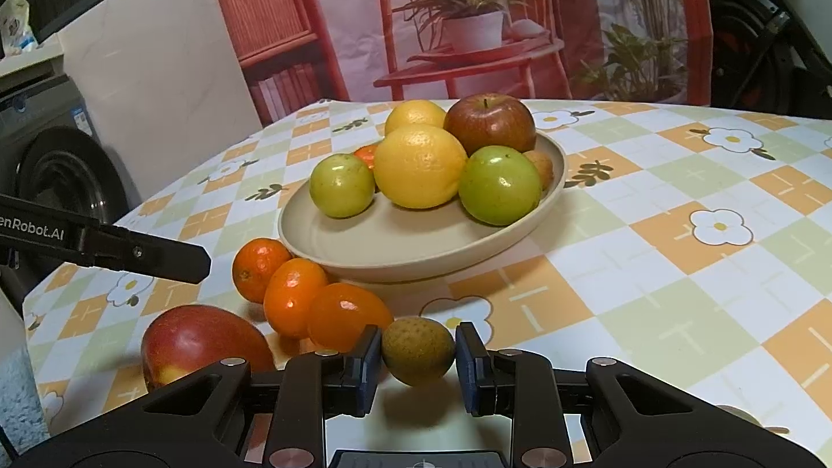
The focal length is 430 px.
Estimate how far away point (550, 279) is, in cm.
20.9
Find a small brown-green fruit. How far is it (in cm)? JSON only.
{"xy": [418, 349], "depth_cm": 13.3}
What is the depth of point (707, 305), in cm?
16.2
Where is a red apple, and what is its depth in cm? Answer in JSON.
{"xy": [202, 344], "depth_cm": 13.3}
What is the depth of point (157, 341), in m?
0.129
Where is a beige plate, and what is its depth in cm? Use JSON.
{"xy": [391, 268], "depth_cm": 20.7}
